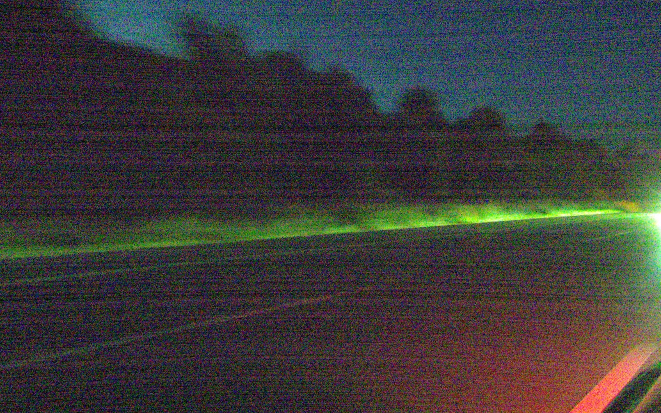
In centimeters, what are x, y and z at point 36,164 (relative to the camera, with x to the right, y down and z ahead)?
(-907, -125, 1192)

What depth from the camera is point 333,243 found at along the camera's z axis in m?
12.5

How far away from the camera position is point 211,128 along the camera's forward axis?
17.7 meters

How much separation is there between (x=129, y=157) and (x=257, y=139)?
5.99m

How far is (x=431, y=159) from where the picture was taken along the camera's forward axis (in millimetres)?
27123

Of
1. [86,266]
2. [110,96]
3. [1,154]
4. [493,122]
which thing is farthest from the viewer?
[493,122]

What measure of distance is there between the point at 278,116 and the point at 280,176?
3.44m

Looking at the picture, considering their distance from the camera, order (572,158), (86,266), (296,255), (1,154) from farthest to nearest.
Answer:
(572,158), (1,154), (296,255), (86,266)

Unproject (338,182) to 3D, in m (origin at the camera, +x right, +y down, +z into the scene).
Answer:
(0.40, -1.21, 21.49)

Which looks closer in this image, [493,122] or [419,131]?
[419,131]

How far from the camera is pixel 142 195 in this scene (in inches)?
568

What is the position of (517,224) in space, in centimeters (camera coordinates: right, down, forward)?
(949, 88, 2158)

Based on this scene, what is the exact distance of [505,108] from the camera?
46755mm

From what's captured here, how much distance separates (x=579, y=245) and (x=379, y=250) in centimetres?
659

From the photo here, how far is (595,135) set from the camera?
68.4 metres

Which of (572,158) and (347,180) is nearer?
(347,180)

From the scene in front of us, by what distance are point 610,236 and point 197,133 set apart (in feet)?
53.5

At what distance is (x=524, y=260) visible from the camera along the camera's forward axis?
9.75 meters

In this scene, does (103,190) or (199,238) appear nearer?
(199,238)

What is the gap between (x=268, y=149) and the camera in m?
18.8

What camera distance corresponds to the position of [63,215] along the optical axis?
1024 centimetres

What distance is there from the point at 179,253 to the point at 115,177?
5890 millimetres

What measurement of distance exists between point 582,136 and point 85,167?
72666 millimetres
